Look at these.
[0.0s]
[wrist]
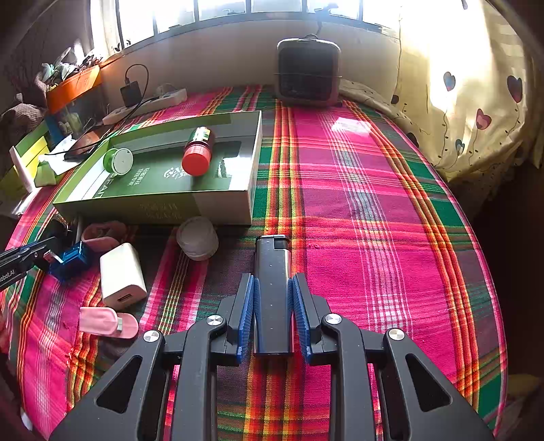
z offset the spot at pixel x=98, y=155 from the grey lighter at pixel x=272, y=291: 10.1 centimetres.
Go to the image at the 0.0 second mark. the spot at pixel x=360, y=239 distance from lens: 15.0 centimetres.
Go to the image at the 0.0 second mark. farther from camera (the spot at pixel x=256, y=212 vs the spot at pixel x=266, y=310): The spot at pixel x=256, y=212.
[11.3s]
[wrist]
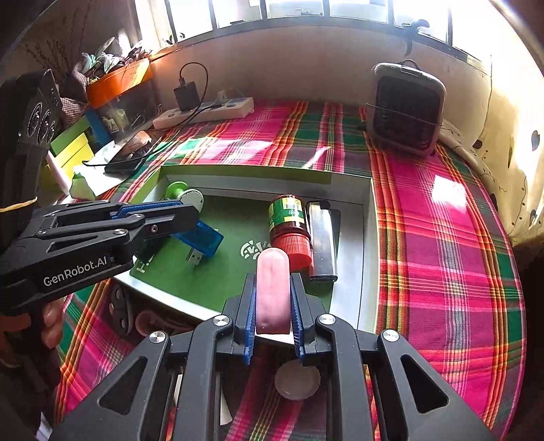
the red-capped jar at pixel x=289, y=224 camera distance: 15.4 centimetres.
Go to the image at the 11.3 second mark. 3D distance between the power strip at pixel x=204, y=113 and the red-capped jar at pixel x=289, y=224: 37.5 centimetres.
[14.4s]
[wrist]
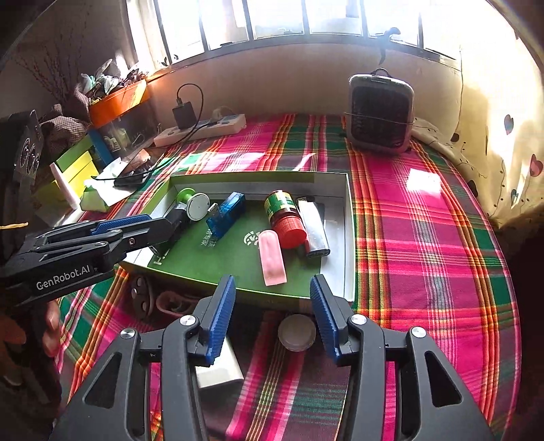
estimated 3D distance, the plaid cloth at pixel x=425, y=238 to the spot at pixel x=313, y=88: 43.4 centimetres.
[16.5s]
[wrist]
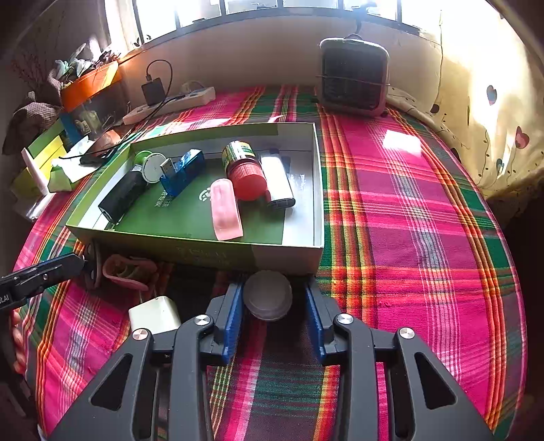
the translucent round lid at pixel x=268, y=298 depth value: 11.3 centimetres.
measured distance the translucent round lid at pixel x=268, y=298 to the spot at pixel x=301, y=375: 5.0 centimetres.
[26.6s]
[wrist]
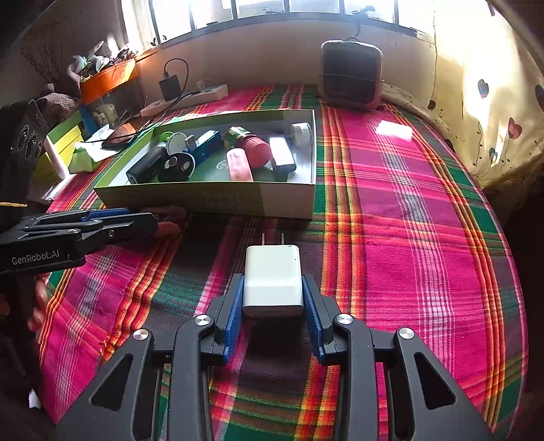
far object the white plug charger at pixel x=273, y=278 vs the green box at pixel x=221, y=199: The green box.
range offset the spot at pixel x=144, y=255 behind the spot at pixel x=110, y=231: 5.3 centimetres.
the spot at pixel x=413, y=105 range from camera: 31.8 centimetres.
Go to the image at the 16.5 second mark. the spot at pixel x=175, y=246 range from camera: 12.3 centimetres.
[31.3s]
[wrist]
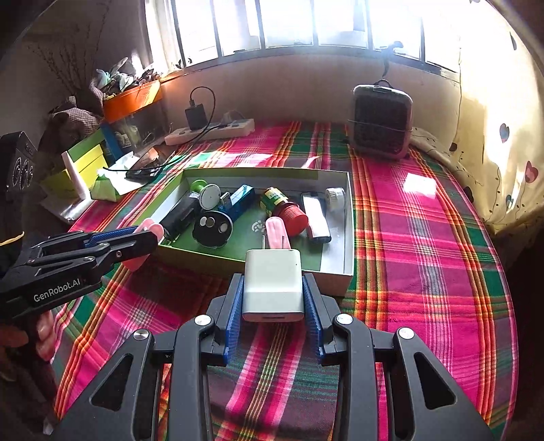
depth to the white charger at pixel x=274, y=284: 11.0 centimetres.
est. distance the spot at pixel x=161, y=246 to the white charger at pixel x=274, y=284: 13.2 centimetres.
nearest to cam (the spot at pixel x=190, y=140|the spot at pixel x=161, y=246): The spot at pixel x=161, y=246.
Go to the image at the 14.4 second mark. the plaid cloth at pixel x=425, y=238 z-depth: 18.8 centimetres.
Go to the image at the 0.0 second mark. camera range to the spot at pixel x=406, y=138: 27.0 centimetres.
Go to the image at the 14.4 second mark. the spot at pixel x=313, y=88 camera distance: 42.6 centimetres.
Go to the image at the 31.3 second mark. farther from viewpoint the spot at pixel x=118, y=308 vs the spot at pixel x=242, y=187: The spot at pixel x=242, y=187.
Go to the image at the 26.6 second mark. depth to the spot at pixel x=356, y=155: 21.8 centimetres.
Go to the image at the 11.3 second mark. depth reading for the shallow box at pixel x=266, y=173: 20.2 centimetres.
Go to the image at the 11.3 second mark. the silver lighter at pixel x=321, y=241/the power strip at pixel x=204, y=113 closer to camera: The silver lighter.
